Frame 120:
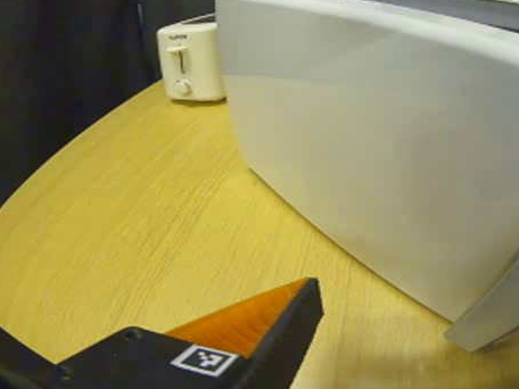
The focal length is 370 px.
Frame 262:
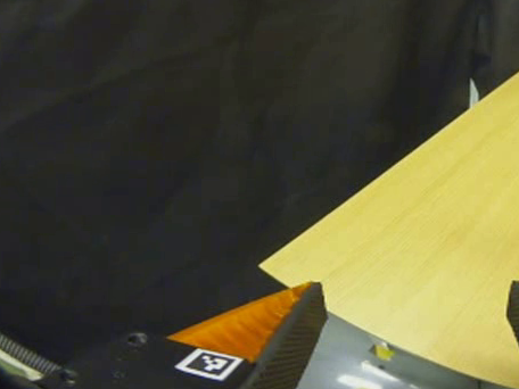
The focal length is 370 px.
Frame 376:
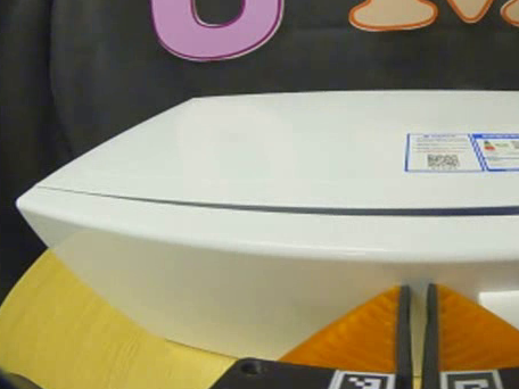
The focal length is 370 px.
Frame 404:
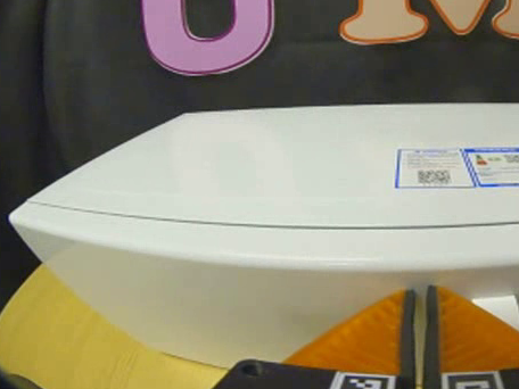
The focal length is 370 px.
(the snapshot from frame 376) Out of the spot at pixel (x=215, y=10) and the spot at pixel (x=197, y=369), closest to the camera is the spot at pixel (x=197, y=369).
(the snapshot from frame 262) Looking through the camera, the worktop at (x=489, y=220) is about 33.2 cm away.
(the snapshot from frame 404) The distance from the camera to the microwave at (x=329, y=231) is 15.2 cm.
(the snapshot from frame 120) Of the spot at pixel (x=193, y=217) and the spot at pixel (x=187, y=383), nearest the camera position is the spot at pixel (x=187, y=383).
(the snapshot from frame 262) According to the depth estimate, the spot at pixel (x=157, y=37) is 35.7 cm from the camera.
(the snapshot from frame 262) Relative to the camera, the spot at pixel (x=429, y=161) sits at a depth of 42.3 cm.
